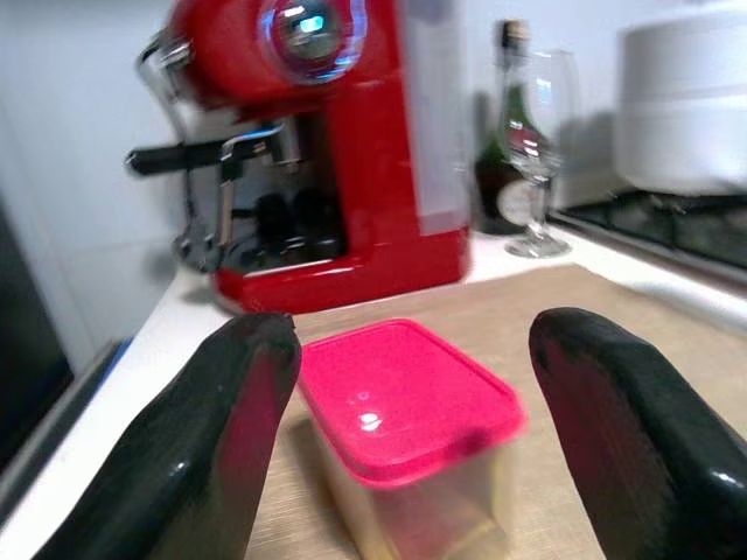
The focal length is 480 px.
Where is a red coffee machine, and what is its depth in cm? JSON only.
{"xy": [341, 86], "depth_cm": 37.1}
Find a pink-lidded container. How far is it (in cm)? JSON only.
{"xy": [416, 422], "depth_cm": 15.2}
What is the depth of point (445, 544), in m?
0.170
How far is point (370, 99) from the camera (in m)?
0.377
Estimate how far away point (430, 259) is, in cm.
42.9
